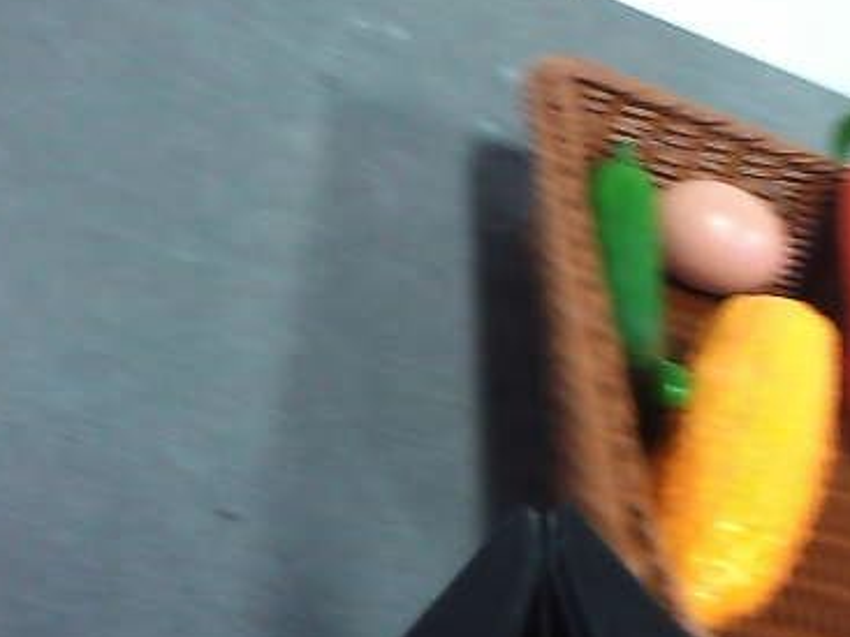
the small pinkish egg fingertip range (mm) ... 294
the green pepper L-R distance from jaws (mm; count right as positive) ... 28
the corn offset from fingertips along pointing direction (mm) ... 134
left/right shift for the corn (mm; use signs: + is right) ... 51
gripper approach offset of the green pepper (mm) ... 273
